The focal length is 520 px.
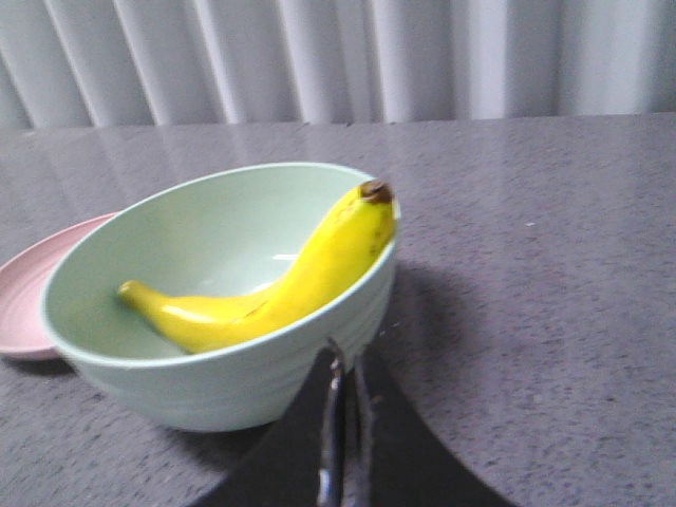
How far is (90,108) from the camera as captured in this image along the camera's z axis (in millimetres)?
936

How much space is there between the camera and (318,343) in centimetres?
23.4

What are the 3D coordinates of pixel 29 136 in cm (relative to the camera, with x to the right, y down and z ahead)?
(-58.6, -19.8, 97.7)

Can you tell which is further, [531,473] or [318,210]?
[318,210]

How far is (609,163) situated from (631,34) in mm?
166

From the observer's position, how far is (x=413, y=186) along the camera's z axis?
52.3 centimetres

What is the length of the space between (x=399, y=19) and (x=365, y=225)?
1.540 feet

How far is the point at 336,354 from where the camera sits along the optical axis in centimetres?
10.9

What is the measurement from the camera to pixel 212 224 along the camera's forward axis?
1.251ft

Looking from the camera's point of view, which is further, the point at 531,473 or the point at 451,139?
the point at 451,139

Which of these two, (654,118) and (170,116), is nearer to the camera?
(654,118)

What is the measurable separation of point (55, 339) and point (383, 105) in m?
0.564

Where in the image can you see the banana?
(276, 280)

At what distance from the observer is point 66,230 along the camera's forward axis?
50.9 centimetres

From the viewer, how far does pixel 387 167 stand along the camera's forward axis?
57.6 cm

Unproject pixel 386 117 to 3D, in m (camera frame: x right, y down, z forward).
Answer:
(0.061, -0.173, 0.719)

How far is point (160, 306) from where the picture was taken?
1.064 ft

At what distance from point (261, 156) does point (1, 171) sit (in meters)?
0.453
